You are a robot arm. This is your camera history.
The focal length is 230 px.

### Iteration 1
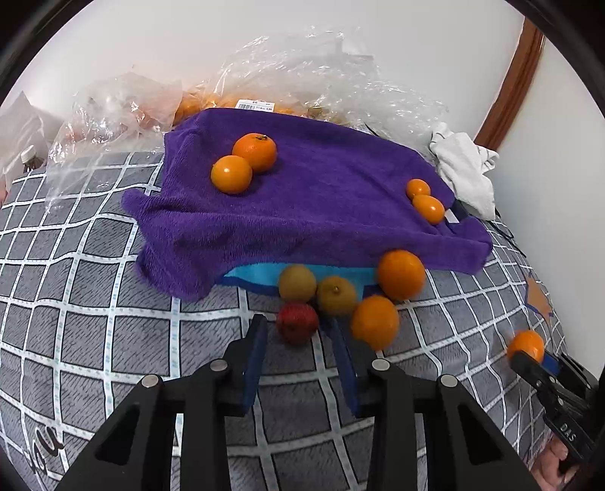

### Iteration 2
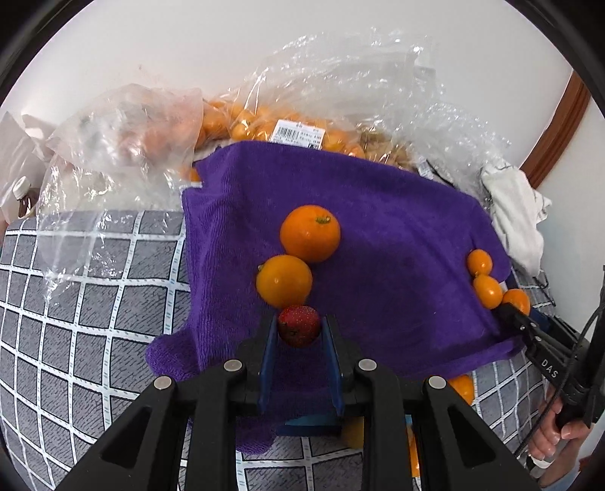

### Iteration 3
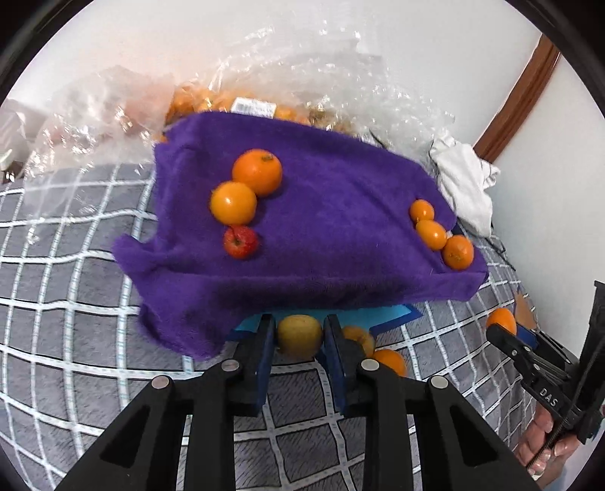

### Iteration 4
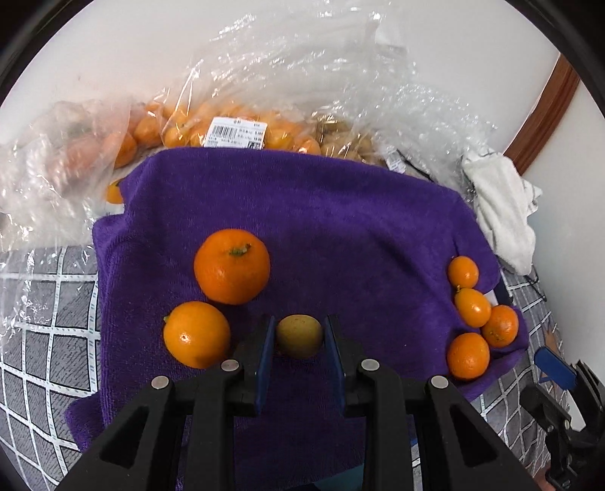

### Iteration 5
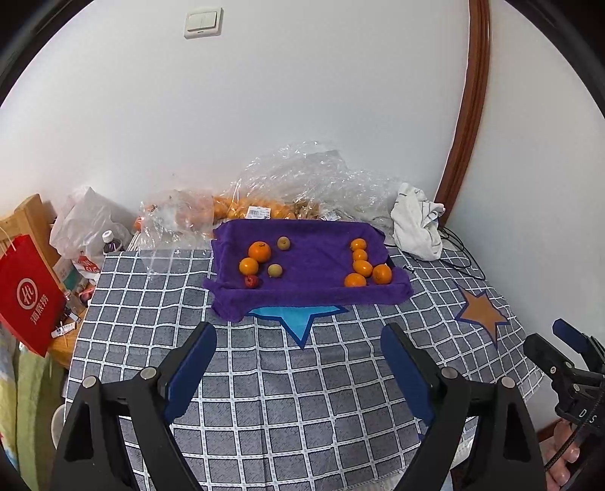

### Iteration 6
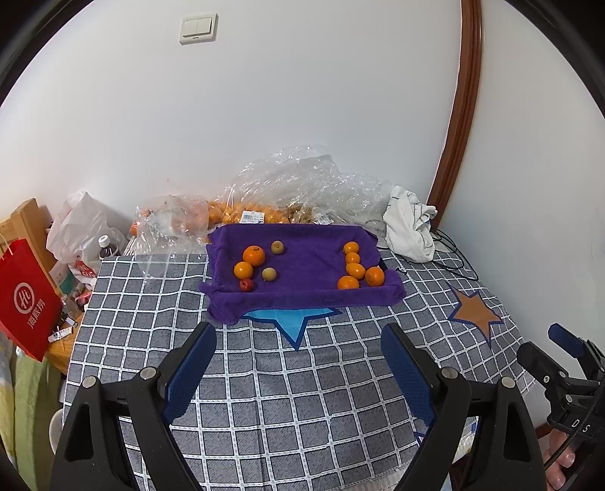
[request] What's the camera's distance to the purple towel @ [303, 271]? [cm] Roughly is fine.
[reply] 46 cm
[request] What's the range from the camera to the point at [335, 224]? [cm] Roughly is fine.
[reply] 58 cm
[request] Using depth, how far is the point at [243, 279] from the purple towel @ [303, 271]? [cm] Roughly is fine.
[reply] 12 cm
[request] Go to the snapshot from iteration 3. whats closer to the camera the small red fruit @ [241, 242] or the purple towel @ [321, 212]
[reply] The small red fruit
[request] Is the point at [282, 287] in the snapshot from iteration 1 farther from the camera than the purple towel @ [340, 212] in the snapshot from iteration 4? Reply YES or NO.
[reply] NO
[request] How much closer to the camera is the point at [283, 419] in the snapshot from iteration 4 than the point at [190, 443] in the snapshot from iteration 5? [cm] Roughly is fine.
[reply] 9 cm
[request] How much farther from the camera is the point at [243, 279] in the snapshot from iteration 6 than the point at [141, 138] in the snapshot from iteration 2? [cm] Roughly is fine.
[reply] 24 cm
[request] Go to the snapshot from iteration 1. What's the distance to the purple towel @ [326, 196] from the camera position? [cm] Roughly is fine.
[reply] 22 cm
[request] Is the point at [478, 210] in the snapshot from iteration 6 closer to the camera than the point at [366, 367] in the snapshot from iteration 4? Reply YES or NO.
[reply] NO
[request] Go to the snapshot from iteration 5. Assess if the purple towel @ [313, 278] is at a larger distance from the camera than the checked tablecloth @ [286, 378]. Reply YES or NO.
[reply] YES
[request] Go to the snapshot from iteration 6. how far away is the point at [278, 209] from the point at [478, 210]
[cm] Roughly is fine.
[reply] 62 cm
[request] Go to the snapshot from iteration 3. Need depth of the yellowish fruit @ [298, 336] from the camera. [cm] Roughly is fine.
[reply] 11 cm
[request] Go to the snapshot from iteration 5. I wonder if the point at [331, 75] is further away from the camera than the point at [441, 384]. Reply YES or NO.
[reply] YES
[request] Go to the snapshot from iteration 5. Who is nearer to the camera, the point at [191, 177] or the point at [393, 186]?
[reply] The point at [191, 177]
